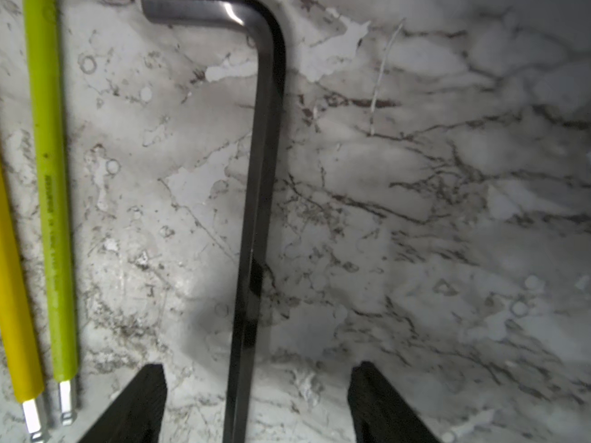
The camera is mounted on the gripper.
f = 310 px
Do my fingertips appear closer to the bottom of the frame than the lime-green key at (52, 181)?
Yep.

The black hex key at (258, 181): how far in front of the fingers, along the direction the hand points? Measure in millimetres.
Looks like 25 mm.

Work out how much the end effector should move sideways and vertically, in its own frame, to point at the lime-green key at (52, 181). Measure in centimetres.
Move the gripper 6.8 cm to the left and 5.2 cm up.

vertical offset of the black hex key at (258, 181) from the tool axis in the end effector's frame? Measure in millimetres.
The up/down offset of the black hex key at (258, 181) from the tool axis, in the gripper frame, is 54 mm up.

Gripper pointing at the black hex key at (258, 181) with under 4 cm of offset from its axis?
Nope

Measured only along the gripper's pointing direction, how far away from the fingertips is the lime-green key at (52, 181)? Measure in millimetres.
Around 30 mm to go.

